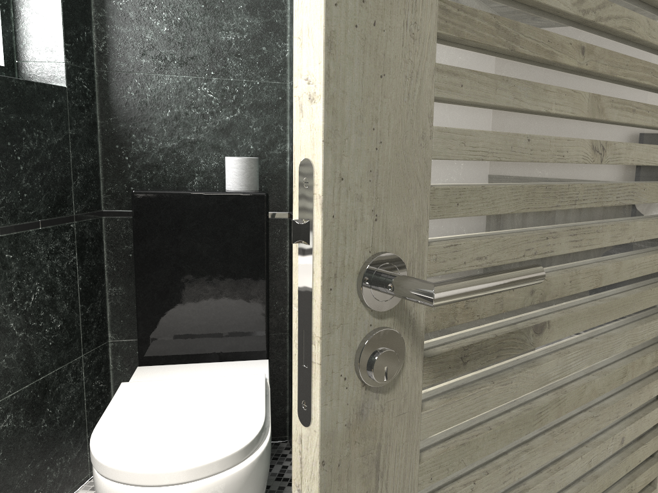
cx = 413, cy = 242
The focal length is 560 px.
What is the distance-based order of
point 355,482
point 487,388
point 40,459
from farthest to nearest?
point 40,459, point 487,388, point 355,482

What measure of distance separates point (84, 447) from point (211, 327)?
70cm

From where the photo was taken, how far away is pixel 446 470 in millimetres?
701

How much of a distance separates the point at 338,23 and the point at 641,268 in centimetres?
73

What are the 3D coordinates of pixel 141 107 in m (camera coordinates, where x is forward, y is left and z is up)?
(2.25, 1.09, 0.54)

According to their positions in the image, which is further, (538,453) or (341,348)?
(538,453)

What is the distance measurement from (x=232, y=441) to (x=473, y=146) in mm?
1275

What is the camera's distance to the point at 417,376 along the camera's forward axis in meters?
0.64

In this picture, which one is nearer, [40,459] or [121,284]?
[40,459]

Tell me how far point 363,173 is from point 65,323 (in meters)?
2.01

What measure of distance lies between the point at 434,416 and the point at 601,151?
1.54 ft

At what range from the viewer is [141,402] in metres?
1.78

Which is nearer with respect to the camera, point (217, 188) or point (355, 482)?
point (355, 482)

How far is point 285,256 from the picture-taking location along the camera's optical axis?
8.17 ft

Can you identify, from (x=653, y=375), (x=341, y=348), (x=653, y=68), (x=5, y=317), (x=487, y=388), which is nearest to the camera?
(x=341, y=348)

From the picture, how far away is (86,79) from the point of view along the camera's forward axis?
2.14 meters

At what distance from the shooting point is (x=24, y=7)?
199 cm

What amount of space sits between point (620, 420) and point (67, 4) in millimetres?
2232

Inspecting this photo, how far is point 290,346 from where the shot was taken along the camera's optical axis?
2504 millimetres

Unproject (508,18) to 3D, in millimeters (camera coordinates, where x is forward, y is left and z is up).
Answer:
(663, -113, 264)

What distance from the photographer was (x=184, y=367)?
2.13 m

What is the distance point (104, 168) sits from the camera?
7.39 ft

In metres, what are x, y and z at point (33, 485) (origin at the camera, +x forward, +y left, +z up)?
(1.96, 1.32, -0.85)
